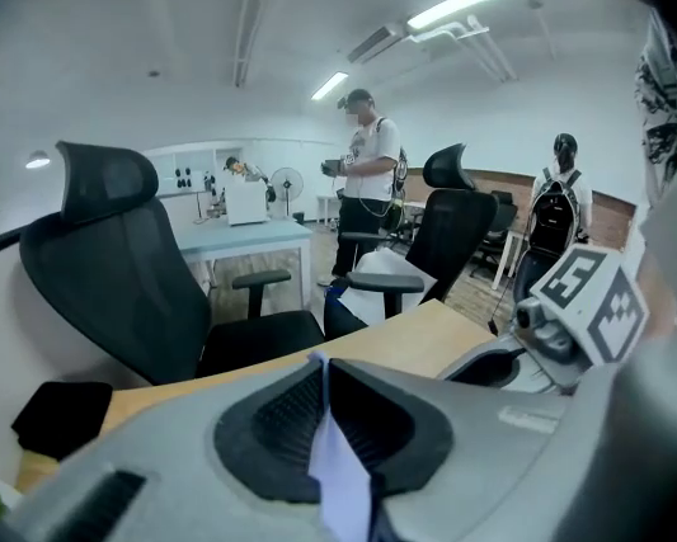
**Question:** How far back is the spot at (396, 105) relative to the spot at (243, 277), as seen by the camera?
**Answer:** 9.0 ft

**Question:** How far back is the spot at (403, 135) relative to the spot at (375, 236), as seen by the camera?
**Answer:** 8.5 ft

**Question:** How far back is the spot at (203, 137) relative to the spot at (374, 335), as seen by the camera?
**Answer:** 8.8 ft

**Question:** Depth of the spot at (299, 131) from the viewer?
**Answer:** 12.7 ft

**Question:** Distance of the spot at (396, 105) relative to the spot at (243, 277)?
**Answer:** 16.4 ft

